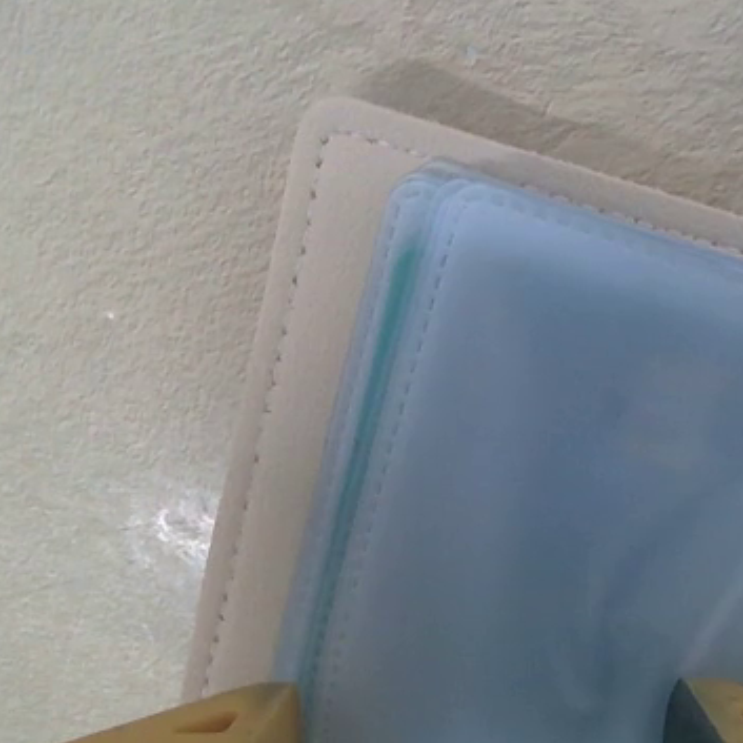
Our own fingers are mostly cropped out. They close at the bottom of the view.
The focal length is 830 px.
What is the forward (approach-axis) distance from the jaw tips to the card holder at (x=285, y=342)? 2 centimeters
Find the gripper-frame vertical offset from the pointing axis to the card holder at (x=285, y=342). up by 4 centimeters
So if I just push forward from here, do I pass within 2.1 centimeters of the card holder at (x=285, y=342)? nope
